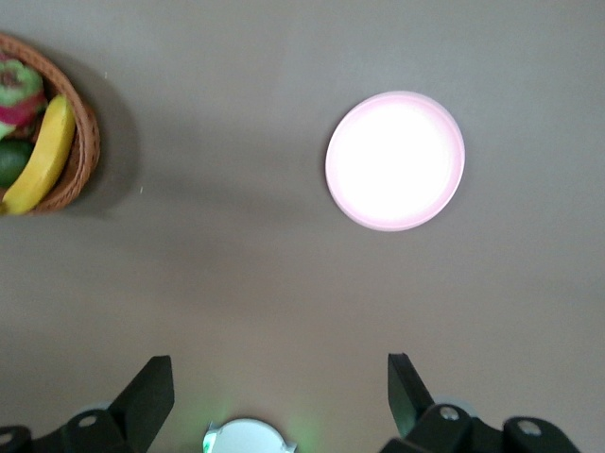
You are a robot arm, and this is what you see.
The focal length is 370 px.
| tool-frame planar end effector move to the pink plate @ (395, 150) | 15 cm to the right, 13 cm up |
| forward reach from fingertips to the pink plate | 38 cm |
